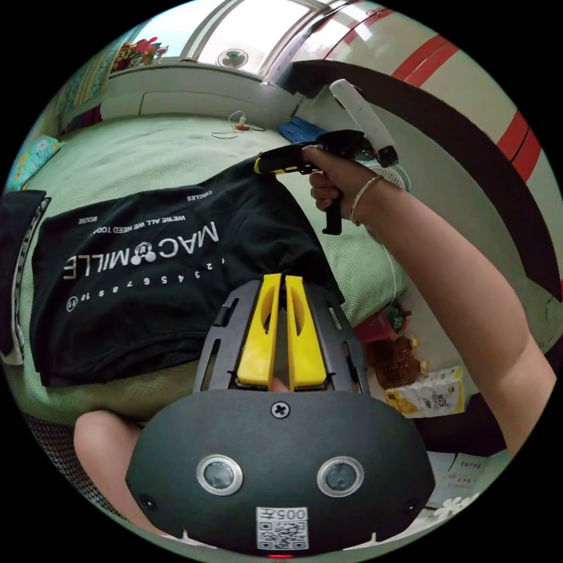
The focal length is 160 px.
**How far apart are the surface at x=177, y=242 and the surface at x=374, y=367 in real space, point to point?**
135 cm.

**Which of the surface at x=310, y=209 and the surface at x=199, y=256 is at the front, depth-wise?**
The surface at x=199, y=256.

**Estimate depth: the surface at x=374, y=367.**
103 cm.

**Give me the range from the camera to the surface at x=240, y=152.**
57 cm.

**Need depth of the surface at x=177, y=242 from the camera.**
26 cm.

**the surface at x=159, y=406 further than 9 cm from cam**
Yes.

